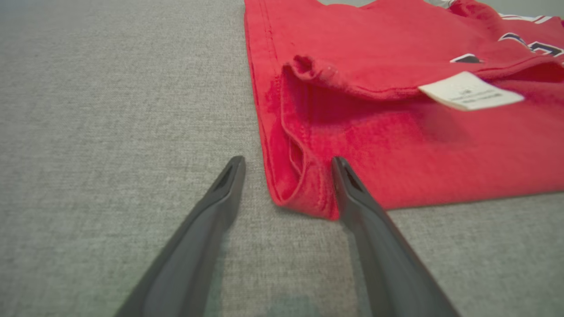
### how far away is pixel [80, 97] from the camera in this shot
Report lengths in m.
It's roughly 0.115 m from the lens.

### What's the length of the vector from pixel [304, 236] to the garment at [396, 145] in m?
It comes to 0.065 m.

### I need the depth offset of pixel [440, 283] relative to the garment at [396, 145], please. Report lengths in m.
-0.030 m, approximately.

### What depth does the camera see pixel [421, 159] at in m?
0.103 m from the camera.

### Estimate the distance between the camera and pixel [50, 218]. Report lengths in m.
0.078 m or so.

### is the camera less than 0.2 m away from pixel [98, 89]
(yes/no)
Yes.

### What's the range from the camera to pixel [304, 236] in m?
About 0.083 m from the camera.

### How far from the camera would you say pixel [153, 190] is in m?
0.088 m, roughly.

